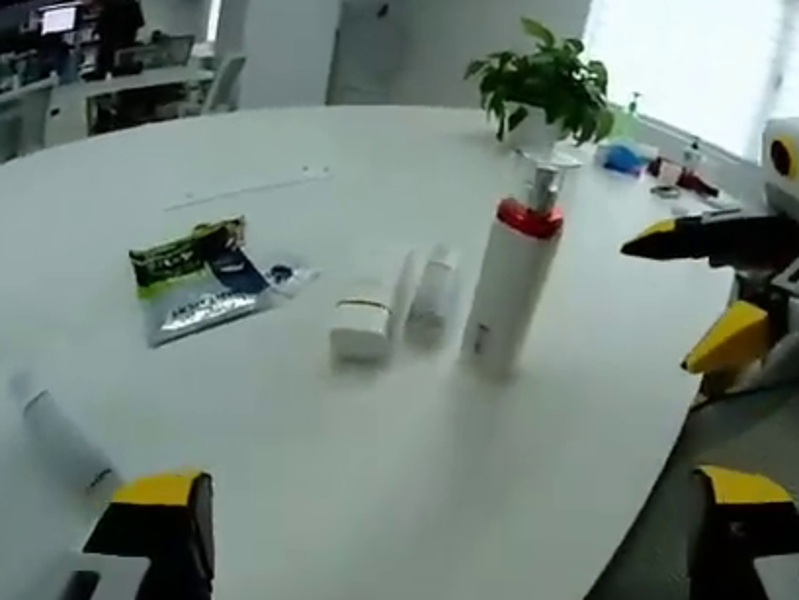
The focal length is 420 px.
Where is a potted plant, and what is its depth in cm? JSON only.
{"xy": [542, 83], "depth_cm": 88.6}
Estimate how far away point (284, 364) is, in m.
0.279
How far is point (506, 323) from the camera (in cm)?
28.1
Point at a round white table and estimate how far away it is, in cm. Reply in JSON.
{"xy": [405, 485], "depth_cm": 22.0}
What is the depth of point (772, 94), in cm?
158.4
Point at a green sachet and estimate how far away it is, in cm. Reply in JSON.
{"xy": [202, 274], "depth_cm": 33.4}
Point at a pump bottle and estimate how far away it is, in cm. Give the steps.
Location: (512, 286)
Opposite edges: (485, 252), (547, 271)
Size in the image = √((547 - 485)² + (271 - 252)²) = 65 px
True size ≈ 4.2 cm
Depth = focal length · true size / size in the image = 420 · 4.2 / 65 = 27.1 cm
